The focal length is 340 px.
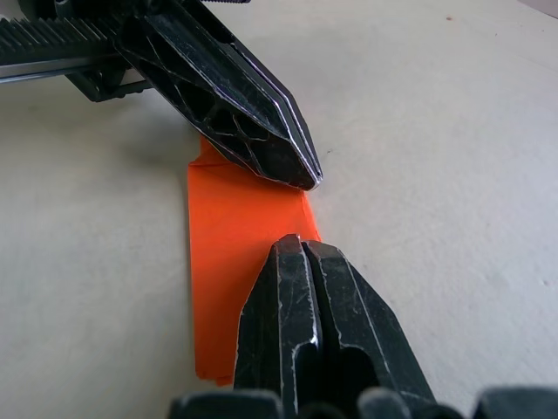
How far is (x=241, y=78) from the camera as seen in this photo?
0.102m

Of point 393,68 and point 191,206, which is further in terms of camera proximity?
point 393,68

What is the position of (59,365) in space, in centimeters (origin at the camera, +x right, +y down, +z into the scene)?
(-5.8, 4.2, 8.9)

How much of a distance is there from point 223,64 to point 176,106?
0.065 ft

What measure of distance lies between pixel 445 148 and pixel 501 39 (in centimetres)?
12.2

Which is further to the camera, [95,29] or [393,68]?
[393,68]

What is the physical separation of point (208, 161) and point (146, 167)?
0.024m

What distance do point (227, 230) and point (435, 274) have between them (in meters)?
0.069

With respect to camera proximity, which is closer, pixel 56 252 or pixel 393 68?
pixel 56 252

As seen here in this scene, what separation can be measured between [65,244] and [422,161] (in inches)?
5.38

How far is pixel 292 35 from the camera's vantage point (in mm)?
191

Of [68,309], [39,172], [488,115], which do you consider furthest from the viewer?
[488,115]

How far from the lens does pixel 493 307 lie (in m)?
0.106

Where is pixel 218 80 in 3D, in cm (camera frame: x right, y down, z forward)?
(-1.8, -3.8, 10.2)

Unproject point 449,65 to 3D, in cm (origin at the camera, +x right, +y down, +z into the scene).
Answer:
(9.6, -8.0, 19.1)

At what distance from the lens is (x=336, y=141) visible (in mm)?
144

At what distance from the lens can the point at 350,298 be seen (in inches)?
2.61

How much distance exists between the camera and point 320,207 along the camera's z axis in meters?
0.123

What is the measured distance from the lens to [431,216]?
0.412 feet

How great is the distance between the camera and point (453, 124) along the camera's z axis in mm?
159

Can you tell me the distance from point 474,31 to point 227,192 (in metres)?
0.205

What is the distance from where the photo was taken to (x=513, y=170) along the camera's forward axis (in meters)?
0.145

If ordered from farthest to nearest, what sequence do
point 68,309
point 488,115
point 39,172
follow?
point 488,115, point 39,172, point 68,309
